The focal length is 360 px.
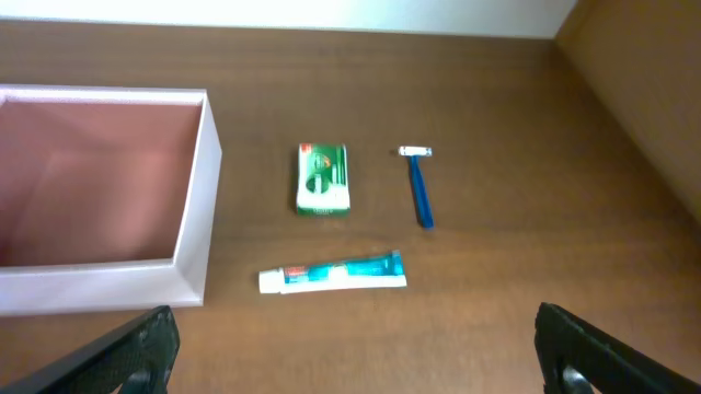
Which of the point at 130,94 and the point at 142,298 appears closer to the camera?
the point at 142,298

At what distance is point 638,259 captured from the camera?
421mm

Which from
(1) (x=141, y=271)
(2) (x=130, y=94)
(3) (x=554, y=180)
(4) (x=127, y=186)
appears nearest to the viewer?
(1) (x=141, y=271)

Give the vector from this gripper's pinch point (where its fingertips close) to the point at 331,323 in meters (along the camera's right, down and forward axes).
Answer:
(-0.015, 0.086, 0.242)

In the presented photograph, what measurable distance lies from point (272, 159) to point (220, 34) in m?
0.28

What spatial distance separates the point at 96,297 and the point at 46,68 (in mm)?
391

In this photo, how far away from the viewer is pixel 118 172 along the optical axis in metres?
0.40

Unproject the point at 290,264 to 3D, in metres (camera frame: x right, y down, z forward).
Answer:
(-0.058, 0.070, 0.366)

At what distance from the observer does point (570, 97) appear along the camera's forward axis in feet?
1.95

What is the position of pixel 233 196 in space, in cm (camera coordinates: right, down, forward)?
(-12.9, 0.0, 40.5)

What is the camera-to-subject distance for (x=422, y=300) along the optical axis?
0.36m

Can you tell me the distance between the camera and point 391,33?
645mm

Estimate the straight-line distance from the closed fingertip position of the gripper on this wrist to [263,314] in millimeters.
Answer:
264

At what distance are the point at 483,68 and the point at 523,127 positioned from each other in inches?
5.68

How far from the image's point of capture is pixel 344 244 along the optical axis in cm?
38.6

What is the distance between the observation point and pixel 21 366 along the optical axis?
28.9 cm

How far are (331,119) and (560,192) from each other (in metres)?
0.32

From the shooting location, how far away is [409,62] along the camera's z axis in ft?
1.96

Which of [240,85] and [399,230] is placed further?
[240,85]

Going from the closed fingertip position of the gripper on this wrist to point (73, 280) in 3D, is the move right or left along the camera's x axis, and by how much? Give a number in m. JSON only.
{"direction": "left", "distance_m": 0.200}

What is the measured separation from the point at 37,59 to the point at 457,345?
2.159 feet

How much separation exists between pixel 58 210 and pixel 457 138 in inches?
19.22

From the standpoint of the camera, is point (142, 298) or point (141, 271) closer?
point (141, 271)

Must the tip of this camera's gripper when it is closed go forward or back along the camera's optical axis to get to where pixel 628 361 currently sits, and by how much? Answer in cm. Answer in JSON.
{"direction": "back", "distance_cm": 3.1}

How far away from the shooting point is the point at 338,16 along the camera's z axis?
612 mm

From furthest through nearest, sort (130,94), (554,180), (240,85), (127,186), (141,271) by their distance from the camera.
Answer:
(240,85), (554,180), (127,186), (130,94), (141,271)

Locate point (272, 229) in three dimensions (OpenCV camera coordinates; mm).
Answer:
(-82, 36, 387)
